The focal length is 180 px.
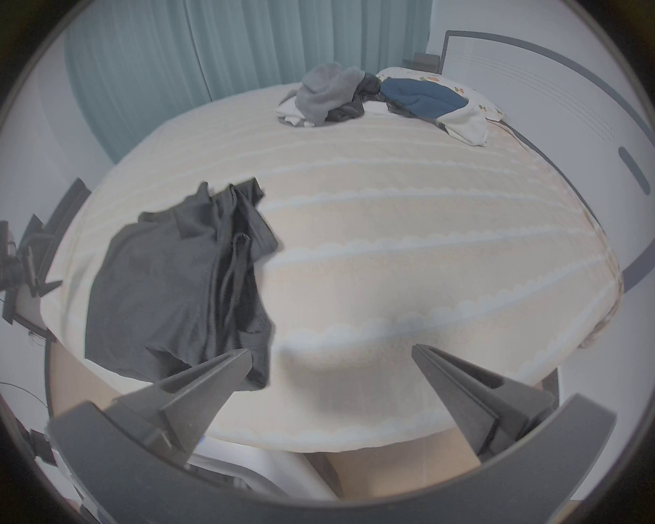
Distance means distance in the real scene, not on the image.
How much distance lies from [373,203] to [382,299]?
0.114 meters

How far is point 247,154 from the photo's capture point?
273 mm

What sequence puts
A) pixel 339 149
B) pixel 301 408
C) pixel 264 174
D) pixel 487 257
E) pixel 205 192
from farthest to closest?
pixel 339 149
pixel 264 174
pixel 205 192
pixel 487 257
pixel 301 408

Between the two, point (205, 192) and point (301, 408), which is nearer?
point (301, 408)

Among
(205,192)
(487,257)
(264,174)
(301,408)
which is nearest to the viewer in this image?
(301,408)

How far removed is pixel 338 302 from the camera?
0.141 meters

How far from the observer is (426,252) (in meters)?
0.161

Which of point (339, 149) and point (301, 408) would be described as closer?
point (301, 408)

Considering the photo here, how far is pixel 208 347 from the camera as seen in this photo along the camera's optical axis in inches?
4.49

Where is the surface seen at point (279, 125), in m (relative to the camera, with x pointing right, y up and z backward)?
(-0.111, 0.317, -0.338)

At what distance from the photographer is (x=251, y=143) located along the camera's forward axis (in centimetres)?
29.6

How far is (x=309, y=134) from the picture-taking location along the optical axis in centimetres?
29.9

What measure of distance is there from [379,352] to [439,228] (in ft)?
0.483

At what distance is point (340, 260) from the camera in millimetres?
161

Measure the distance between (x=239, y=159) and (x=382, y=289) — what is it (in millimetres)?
313

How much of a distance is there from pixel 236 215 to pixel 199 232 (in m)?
0.047

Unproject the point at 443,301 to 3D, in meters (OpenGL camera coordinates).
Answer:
(0.101, -0.034, -0.136)

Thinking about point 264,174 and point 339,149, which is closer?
point 264,174

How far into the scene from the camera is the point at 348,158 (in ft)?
0.808

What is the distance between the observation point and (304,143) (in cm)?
27.9

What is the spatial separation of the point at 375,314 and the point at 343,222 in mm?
98

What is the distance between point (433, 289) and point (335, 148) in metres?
0.259

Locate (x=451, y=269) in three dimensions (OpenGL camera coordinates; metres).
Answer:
(0.121, -0.007, -0.151)
